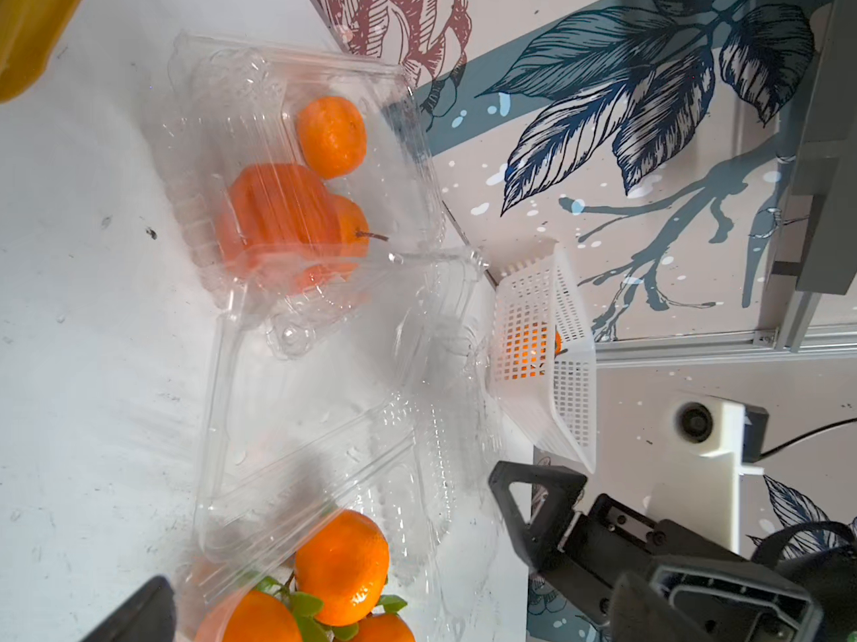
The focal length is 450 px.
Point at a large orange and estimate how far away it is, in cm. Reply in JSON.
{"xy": [342, 561], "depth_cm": 28.1}
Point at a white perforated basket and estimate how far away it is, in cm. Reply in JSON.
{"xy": [540, 385], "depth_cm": 59.6}
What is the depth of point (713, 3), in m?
0.39
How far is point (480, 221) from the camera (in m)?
0.67
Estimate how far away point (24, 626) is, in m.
0.19
